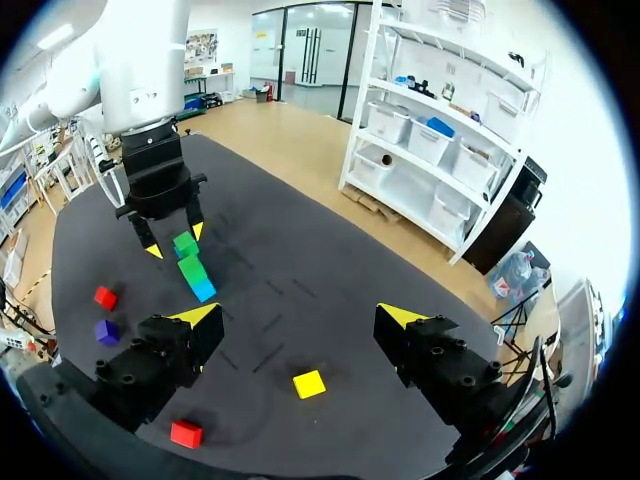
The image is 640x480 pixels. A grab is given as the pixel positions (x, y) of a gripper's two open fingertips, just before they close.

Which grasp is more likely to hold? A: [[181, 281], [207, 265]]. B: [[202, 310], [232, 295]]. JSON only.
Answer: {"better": "A", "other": "misses"}

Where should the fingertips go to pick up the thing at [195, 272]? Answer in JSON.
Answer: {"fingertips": [[184, 287], [212, 271]]}

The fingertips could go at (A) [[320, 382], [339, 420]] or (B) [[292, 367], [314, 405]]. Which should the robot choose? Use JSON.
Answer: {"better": "B", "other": "finger_hits_object"}

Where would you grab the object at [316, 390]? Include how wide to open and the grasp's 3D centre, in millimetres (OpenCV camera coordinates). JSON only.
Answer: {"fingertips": [[288, 391], [326, 378]], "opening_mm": 52, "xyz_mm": [1, 195, 220]}

